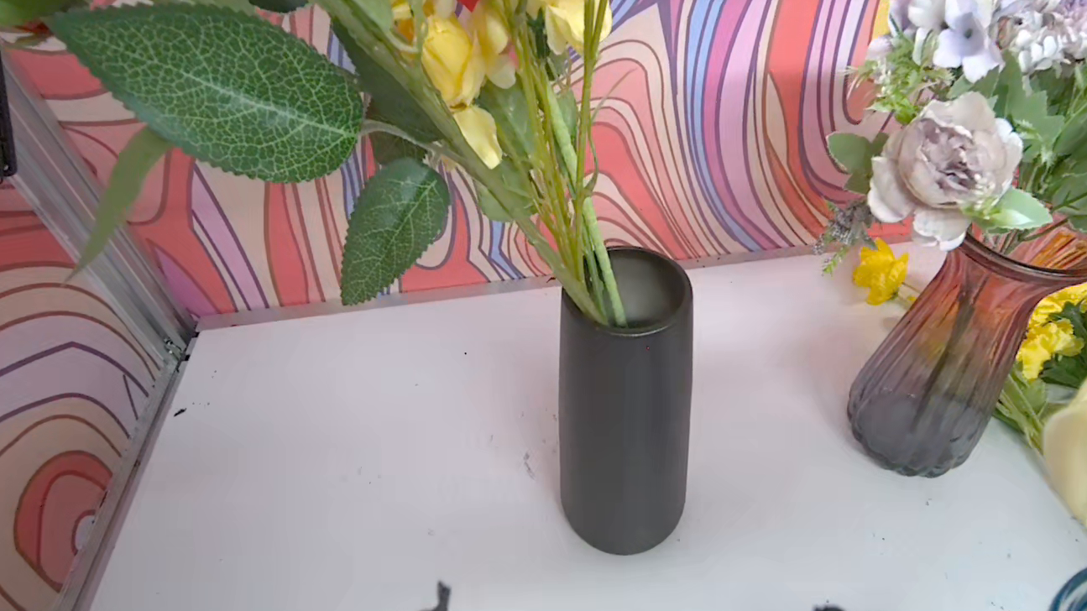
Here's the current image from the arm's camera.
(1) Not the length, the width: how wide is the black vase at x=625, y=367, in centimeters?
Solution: Roughly 7.6 cm.
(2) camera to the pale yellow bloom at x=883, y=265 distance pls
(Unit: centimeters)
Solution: Roughly 59.9 cm.
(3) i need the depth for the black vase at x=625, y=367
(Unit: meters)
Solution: Roughly 0.291 m.
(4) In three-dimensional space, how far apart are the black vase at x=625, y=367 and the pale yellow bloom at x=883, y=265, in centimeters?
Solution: Roughly 41.9 cm.
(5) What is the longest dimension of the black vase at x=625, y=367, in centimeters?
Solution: Roughly 20.7 cm.
